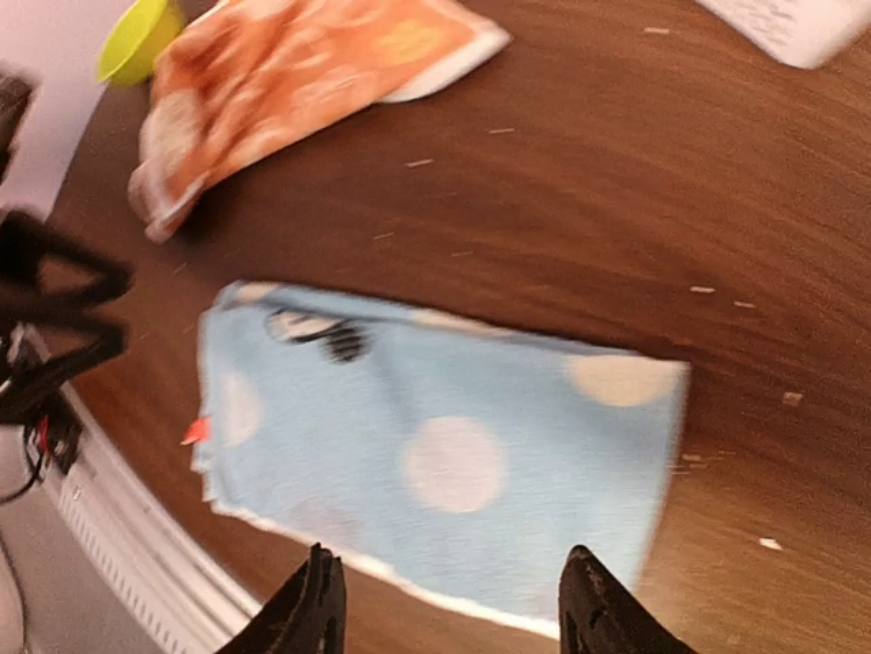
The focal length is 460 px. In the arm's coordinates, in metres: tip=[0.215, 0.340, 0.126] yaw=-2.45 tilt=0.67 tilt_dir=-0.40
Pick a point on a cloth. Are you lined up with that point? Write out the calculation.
Cloth: pixel (449, 450)
Spot straight below the gripper: (536, 485)
Error right in the picture ≈ -0.041 m
Error up in the picture ≈ 0.017 m
Picture right, in the arm's axes = (cos(yaw), sin(yaw)) = (cos(-2.45), sin(-2.45)) = (-0.770, -0.638)
Picture up, in the arm's axes = (-sin(yaw), cos(yaw)) = (0.638, -0.770)
Move = error right * picture right + error up * picture up = -0.041 * (-0.770, -0.638) + 0.017 * (0.638, -0.770) = (0.042, 0.013) m
New position = tip + move = (0.215, 0.340) + (0.042, 0.013) = (0.257, 0.353) m
Length of the move = sqrt(0.042^2 + 0.013^2) = 0.044 m
Lined up (within 0.02 m)? 0.044 >= 0.02, so no
